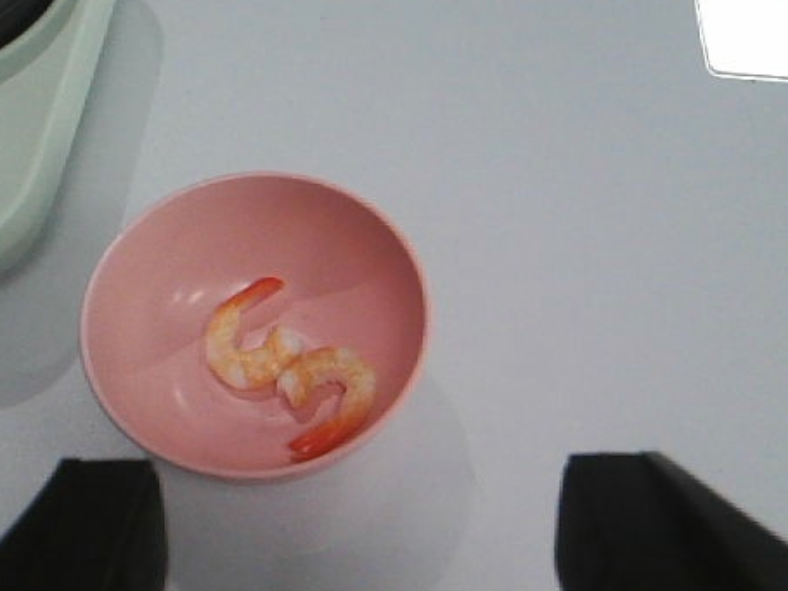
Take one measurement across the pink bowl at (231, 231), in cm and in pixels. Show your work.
True size ≈ 13.3 cm
Edges: (85, 294), (423, 356)
Size in the image = √((423 − 85)² + (356 − 294)²) = 344 px
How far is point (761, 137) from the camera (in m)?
0.459
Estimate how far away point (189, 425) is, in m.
0.358
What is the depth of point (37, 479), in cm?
35.8
